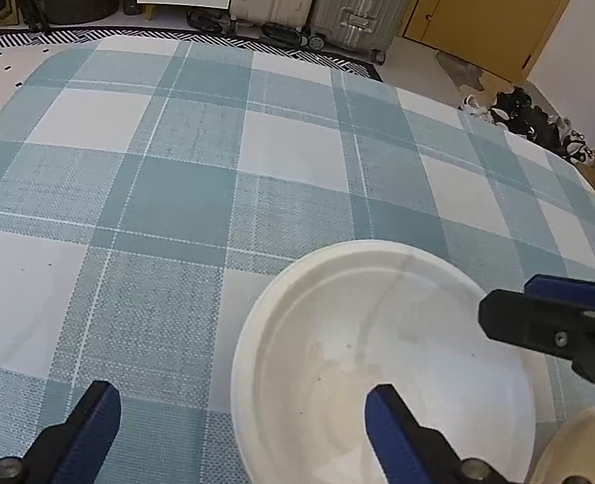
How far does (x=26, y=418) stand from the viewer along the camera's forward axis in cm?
14.6

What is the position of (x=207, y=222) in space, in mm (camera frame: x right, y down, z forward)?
(-57, -13, 251)

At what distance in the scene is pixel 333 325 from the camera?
20.5 cm

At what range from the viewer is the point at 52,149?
9.99 inches

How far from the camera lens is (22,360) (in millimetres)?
162

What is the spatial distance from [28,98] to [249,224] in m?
0.243

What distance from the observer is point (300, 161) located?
0.315 m

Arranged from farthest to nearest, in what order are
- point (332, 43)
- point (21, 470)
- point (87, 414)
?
point (332, 43)
point (87, 414)
point (21, 470)

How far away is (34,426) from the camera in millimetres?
145

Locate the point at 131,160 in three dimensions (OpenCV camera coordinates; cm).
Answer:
(-11.8, -6.2, 26.7)

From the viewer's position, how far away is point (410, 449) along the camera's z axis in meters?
0.085

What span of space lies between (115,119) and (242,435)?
0.266 metres

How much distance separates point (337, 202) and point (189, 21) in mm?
1688

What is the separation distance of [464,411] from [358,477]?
2.80 inches

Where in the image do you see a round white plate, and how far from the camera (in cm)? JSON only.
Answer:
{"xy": [339, 372], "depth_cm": 20.8}

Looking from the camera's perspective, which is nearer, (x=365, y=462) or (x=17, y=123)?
(x=365, y=462)

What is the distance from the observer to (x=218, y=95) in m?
0.345

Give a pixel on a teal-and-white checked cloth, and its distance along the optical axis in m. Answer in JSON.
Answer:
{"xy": [148, 238], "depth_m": 0.231}

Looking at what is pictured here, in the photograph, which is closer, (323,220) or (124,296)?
(124,296)
